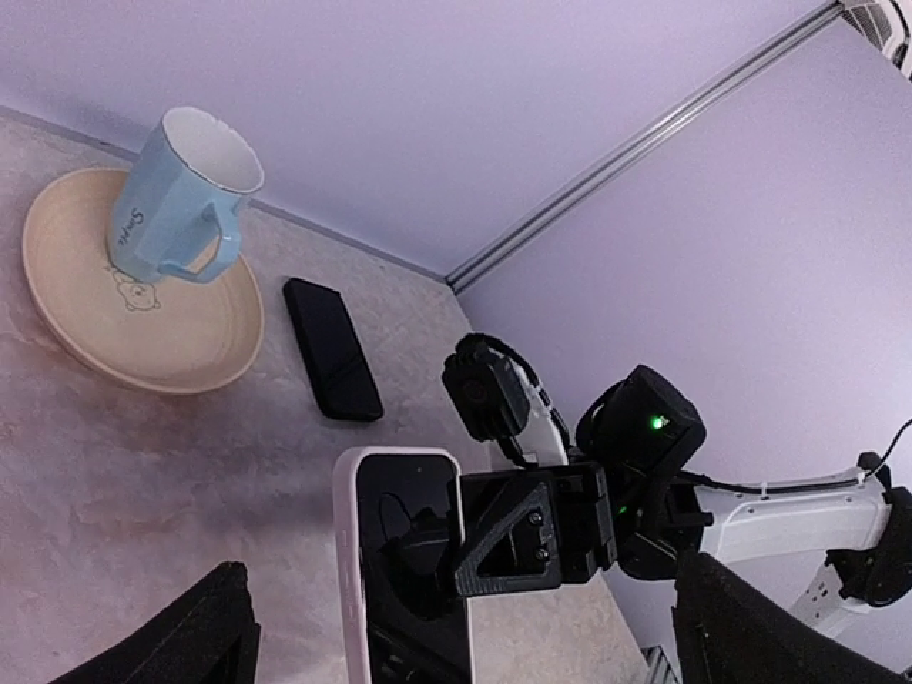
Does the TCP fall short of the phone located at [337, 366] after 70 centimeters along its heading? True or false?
False.
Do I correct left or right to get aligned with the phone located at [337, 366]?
Left.
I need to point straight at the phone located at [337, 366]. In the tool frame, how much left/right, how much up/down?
11.0 centimeters left; 13.1 centimeters down.
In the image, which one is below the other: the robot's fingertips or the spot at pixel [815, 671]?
The spot at pixel [815, 671].
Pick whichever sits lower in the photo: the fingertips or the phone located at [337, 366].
The fingertips.
